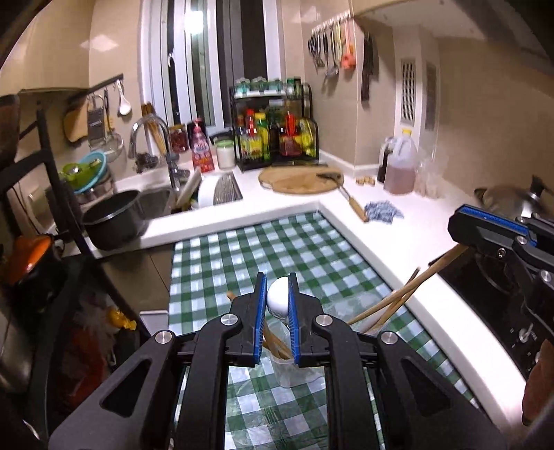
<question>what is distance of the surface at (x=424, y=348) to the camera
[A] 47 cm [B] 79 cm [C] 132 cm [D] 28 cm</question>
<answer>D</answer>
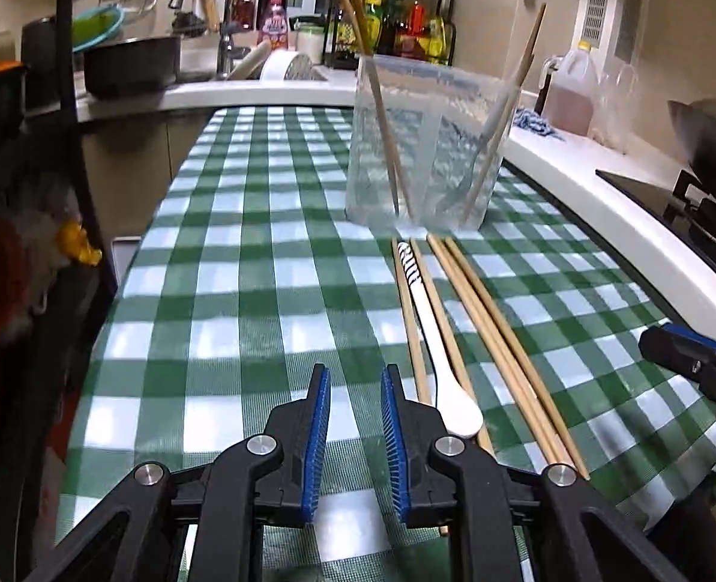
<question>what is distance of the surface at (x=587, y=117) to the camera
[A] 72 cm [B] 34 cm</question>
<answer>A</answer>
